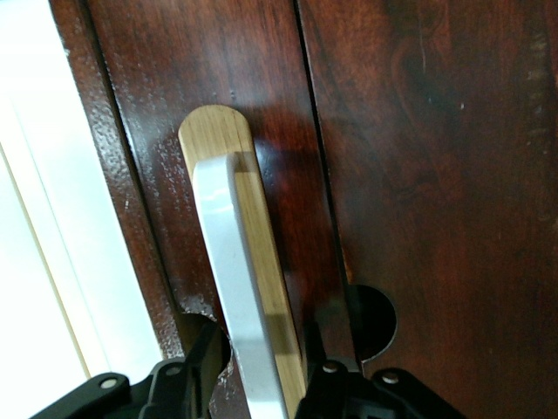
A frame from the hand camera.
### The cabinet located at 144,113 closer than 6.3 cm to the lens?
nope

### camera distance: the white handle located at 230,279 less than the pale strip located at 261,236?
yep

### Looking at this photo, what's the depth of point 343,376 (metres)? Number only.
0.109

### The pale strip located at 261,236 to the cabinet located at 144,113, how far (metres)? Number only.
0.073

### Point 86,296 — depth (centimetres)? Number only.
16.3

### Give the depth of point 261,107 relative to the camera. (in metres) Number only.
0.142

